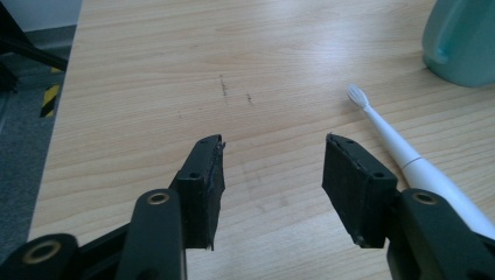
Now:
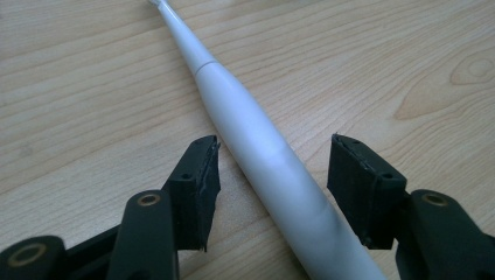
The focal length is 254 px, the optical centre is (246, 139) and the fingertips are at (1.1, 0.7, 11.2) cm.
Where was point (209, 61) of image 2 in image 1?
[416, 155]
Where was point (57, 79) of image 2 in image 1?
[294, 153]
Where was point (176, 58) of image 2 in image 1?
[376, 146]
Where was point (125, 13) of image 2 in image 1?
[331, 108]
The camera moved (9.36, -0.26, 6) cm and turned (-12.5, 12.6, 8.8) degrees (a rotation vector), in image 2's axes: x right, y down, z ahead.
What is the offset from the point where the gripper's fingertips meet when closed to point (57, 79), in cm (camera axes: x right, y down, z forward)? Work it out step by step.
Match in image 1: (294, 153)
Lens distortion: small
Without the rotation = (294, 153) rotated by (12.5, -12.6, -8.8) degrees = (235, 94)
Parallax in x = 235 - 57 = 178 px
Pixels from centre = 235 - 246 = -11 px
Depth = (focal length · move right - pixels from centre · move ahead) / parallax = (254 · 9.36 - (-11) · 6) / 178 = (2377.44 - (-66)) / 178 = 2443.44 / 178 = 13.7 cm
Right of the camera = (x - centre x) · depth / focal length = (57 - 246) · 13.7 / 254 = -10.2 cm
Down from the camera = (y - centre y) · depth / focal length = (79 - 139) · 13.7 / 254 = -3.2 cm
Offset = (right, down, depth) - fingertips = (-10.2, -3.2, 13.7) - (1.1, 0.7, 11.2) = (-11.3, -3.9, 2.5) cm
Between the fingers? no
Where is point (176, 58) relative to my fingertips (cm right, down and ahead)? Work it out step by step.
Match in image 1: (376, 146)
Lens distortion: small
Without the rotation = (376, 146) rotated by (12.5, -12.6, -8.8) degrees = (309, 77)
Parallax in x = 309 - 176 = 133 px
Pixels from centre = 309 - 246 = 63 px
Depth = (focal length · move right - pixels from centre · move ahead) / parallax = (254 · 9.36 - 63 · 6) / 133 = (2377.44 - 378) / 133 = 1999.44 / 133 = 15.0 cm
Right of the camera = (x - centre x) · depth / focal length = (176 - 246) · 15.0 / 254 = -4.1 cm
Down from the camera = (y - centre y) · depth / focal length = (58 - 139) · 15.0 / 254 = -4.8 cm
Offset = (right, down, depth) - fingertips = (-4.1, -4.8, 15.0) - (1.1, 0.7, 11.2) = (-5.2, -5.5, 3.8) cm
Between the fingers? no
